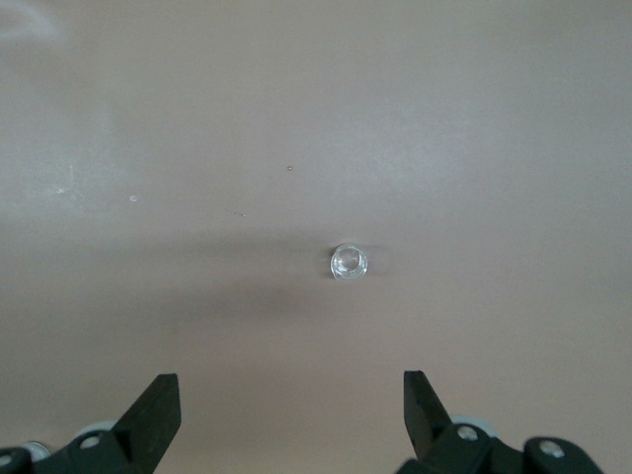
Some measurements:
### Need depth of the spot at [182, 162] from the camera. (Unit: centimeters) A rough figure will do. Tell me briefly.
59 centimeters or so.

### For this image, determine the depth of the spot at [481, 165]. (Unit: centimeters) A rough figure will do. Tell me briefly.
Depth: 57 centimeters.

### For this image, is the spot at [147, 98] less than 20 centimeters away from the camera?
no

